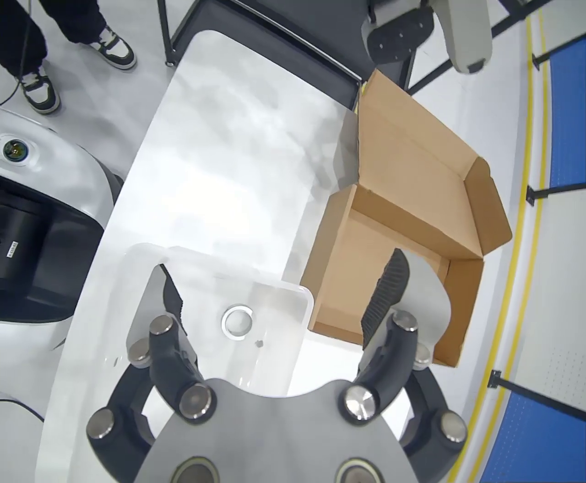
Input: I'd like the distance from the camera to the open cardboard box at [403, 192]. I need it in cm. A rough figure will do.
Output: 36
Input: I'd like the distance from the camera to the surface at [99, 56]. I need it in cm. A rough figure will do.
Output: 74
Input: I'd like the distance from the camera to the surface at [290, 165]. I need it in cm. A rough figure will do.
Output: 35
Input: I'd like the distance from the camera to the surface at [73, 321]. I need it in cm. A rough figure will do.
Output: 26
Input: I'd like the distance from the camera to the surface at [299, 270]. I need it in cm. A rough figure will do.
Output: 35
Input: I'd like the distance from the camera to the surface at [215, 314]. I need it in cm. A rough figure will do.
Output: 31
